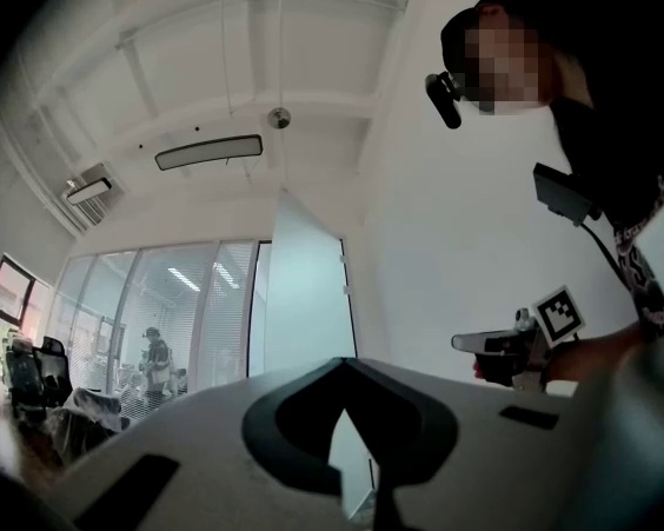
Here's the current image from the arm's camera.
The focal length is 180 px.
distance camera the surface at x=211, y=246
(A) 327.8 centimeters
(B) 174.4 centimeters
B
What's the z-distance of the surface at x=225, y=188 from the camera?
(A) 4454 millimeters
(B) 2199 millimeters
B
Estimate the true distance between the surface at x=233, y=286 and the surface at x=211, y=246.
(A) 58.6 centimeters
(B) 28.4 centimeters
A
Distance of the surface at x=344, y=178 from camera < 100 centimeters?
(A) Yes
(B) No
B
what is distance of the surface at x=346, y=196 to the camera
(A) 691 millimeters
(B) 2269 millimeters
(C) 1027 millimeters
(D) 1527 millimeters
B
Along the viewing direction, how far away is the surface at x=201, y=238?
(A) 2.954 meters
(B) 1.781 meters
B
